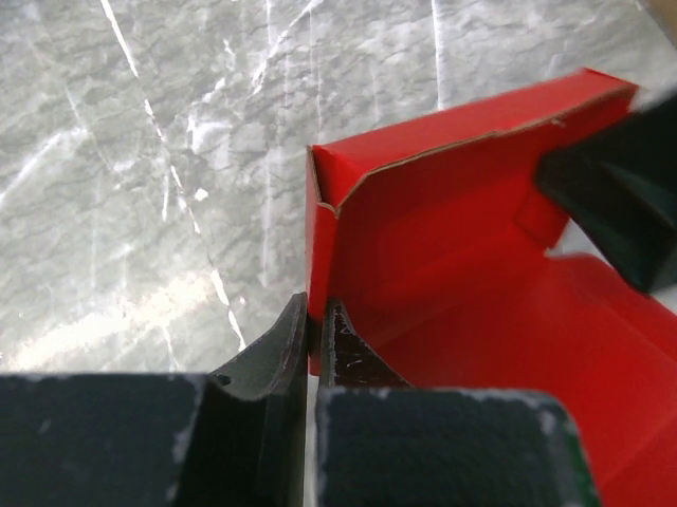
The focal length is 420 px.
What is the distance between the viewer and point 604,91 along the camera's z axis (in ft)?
0.484

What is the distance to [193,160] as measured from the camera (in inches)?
8.84

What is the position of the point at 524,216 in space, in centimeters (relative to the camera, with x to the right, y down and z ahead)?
(9.1, -2.0, 20.0)

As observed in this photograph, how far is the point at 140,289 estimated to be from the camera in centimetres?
21.1

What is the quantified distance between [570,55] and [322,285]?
0.884 feet

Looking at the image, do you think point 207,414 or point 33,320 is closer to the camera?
point 207,414

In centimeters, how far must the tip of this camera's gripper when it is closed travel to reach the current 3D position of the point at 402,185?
5.2

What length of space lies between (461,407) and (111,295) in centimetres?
21.5

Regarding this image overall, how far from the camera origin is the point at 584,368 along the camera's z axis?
6.29 inches

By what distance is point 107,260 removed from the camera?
0.690ft

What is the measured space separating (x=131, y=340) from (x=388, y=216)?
0.145 metres

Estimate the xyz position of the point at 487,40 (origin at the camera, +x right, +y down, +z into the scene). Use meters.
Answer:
(0.097, -0.140, 0.266)

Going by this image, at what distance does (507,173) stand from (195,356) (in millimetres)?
173

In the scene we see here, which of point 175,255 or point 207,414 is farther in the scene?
point 175,255

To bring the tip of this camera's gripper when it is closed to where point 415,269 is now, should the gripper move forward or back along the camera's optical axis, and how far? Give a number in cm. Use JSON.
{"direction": "forward", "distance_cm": 3.6}

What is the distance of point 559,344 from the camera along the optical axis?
0.546 feet

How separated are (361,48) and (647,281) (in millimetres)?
198

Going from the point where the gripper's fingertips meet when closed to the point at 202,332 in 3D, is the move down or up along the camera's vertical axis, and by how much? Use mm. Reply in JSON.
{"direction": "down", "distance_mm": 22}

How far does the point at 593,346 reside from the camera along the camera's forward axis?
16.5 centimetres

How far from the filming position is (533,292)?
184mm

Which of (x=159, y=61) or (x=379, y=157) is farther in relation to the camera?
(x=159, y=61)

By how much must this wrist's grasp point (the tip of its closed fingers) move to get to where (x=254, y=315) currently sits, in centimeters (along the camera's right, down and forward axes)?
(-3.8, 1.3, 6.9)

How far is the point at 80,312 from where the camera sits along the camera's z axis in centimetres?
20.5

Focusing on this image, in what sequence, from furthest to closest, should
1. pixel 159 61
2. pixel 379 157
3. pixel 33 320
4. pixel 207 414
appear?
pixel 159 61, pixel 33 320, pixel 379 157, pixel 207 414

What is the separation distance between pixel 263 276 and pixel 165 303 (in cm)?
5.2

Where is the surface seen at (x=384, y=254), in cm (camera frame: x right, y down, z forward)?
(1.9, -0.1, 16.8)

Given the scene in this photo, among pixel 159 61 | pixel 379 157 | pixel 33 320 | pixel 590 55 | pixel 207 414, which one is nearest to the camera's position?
pixel 207 414
